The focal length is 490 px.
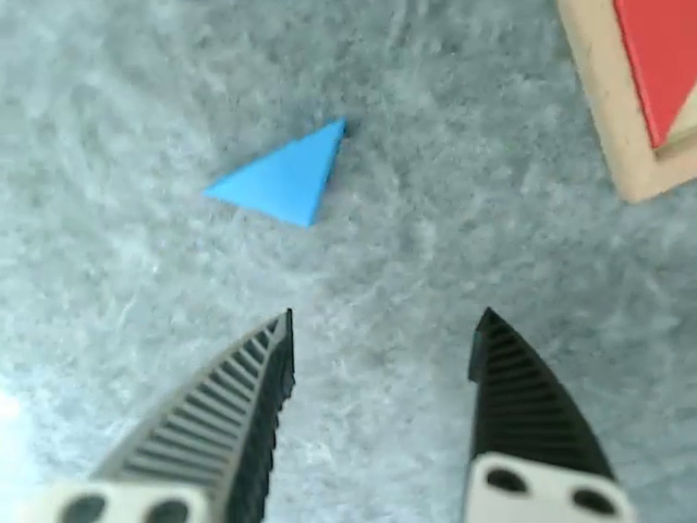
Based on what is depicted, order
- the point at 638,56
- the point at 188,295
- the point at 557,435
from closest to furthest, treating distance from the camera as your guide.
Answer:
the point at 557,435 < the point at 638,56 < the point at 188,295

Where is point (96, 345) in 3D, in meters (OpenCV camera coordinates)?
(-0.087, 0.033, 0.180)

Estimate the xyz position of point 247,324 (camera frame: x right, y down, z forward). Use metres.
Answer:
(-0.032, 0.024, 0.176)

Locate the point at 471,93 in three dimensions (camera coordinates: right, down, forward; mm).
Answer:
(40, -48, 147)

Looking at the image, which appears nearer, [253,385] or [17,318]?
[253,385]

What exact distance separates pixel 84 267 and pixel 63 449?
90mm

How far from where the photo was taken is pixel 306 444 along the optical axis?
0.671 ft

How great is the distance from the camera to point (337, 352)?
0.601 ft

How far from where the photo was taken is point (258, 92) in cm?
14.4

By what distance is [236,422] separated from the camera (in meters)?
0.088

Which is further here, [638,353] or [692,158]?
[638,353]

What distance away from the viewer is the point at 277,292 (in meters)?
0.171

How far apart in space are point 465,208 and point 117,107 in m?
0.110

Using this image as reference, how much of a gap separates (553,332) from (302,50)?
12.9 cm

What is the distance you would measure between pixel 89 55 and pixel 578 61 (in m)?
0.139

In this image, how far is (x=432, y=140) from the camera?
151mm

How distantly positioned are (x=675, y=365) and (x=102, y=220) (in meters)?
0.211

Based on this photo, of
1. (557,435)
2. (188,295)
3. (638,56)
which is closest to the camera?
(557,435)

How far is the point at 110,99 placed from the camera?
143mm

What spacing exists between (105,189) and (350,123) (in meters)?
0.078

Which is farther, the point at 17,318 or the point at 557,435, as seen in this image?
the point at 17,318

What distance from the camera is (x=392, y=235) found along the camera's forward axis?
163 millimetres

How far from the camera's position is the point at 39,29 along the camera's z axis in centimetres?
13.7
